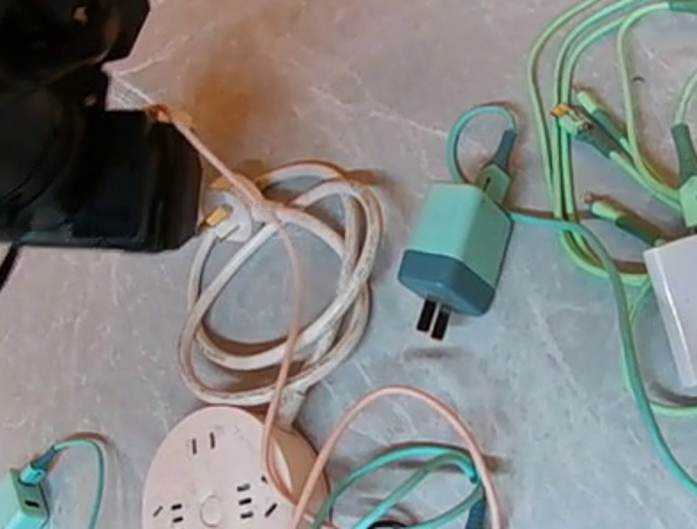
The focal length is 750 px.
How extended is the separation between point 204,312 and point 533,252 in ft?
0.637

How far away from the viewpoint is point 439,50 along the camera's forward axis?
0.388 metres

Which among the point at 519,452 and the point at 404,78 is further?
the point at 404,78

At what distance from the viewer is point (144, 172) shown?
1.044 feet

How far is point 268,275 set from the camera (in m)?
0.401

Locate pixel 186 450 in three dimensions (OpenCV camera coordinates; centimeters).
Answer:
(-8.1, 9.0, 35.4)

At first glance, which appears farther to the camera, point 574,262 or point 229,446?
point 229,446

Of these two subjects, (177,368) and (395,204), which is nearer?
(395,204)

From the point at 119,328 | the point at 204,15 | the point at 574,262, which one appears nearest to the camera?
the point at 574,262

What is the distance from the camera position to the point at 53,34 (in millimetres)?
247

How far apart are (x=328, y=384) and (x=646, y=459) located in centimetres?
15.5

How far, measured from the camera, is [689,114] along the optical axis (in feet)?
0.972

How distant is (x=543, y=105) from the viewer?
1.114ft

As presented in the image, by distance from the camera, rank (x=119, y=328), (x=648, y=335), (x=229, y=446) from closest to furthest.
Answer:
(x=648, y=335) → (x=229, y=446) → (x=119, y=328)

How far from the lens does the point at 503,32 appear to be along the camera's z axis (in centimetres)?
36.8

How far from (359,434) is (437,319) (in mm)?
66

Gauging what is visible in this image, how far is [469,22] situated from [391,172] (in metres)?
0.094

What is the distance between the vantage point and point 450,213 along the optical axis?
29.4 cm

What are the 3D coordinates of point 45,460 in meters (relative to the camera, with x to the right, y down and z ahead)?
(-0.208, 0.128, 0.459)

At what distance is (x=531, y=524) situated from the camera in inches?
10.85

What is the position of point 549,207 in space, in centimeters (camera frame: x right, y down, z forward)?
(8.7, -2.5, 31.9)

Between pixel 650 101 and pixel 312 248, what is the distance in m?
0.184

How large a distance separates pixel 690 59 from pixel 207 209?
281mm
